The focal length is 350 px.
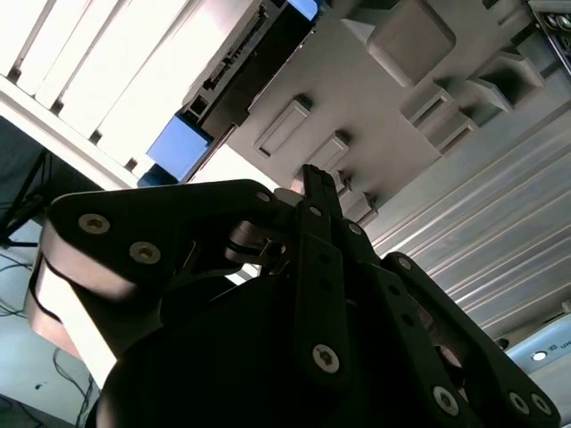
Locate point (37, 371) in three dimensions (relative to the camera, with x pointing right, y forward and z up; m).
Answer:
(-1.205, 1.698, -0.776)

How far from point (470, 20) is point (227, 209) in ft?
0.885

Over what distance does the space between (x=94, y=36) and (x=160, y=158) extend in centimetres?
19.0

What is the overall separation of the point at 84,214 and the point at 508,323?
1.643 ft

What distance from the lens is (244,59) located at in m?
0.148

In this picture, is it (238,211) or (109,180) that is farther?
(109,180)

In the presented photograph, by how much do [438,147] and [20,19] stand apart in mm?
354

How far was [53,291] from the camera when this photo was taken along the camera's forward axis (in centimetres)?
8.1

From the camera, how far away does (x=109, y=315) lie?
75 mm

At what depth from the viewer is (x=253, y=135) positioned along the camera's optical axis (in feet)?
1.038

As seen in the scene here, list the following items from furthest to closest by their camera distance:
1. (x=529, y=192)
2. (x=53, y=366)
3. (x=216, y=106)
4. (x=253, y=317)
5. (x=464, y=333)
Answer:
(x=53, y=366), (x=529, y=192), (x=216, y=106), (x=464, y=333), (x=253, y=317)

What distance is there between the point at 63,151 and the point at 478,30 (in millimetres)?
378

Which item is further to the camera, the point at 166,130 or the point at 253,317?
the point at 166,130

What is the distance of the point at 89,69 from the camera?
298 mm

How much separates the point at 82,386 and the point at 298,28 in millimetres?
2132

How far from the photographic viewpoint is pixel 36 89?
1.013 ft

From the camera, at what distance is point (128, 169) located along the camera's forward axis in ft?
1.142

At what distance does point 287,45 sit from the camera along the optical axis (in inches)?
5.67

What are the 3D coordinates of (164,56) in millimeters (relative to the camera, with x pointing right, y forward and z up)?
(-100, 290, 129)

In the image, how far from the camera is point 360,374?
0.075 metres

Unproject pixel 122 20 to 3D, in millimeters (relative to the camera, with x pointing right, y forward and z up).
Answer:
(-129, 277, 152)

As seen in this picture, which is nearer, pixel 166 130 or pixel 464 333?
pixel 464 333

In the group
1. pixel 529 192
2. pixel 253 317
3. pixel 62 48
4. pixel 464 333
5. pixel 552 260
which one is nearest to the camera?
pixel 253 317
